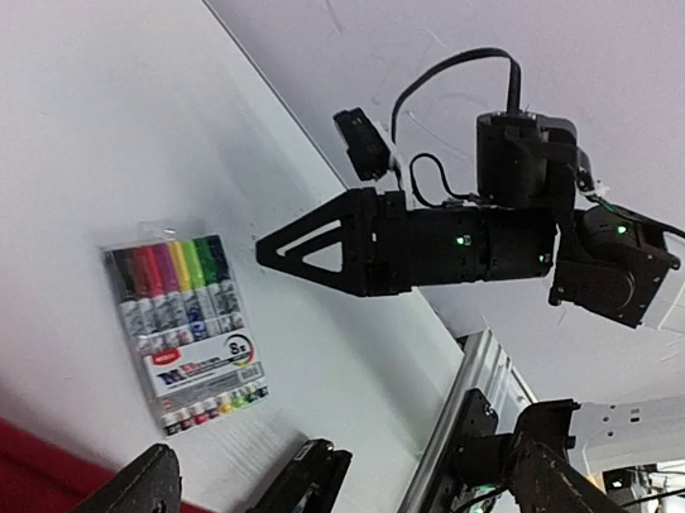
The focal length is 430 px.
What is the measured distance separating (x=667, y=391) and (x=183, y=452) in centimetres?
64.2

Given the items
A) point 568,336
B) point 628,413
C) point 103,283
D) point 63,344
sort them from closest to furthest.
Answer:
point 63,344 < point 103,283 < point 628,413 < point 568,336

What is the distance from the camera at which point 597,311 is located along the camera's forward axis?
265 millimetres

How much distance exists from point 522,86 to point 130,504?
45.5 cm

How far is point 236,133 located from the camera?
0.427 m

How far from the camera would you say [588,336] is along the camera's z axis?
514mm

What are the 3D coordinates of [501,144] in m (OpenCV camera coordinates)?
(0.100, -0.071, 0.253)

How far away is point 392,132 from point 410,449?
356 millimetres

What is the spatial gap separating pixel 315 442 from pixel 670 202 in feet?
1.448

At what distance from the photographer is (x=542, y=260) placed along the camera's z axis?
0.936 ft

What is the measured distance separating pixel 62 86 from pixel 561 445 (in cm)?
55.9

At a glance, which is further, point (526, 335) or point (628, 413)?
point (526, 335)

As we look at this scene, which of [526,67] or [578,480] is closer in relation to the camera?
[578,480]

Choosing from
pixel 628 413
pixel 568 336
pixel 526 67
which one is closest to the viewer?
pixel 628 413

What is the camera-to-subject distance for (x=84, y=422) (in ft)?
0.785

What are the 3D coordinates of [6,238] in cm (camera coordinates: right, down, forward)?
(-23.7, -1.2, 24.0)

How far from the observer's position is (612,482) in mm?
2107

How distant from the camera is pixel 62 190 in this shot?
0.281 metres

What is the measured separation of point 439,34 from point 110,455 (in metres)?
0.476

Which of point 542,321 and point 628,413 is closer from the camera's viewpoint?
point 628,413

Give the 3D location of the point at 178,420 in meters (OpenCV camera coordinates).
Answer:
(-0.121, 0.120, 0.287)

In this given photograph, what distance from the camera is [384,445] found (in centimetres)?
41.4

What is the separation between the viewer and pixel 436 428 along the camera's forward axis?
18.68 inches
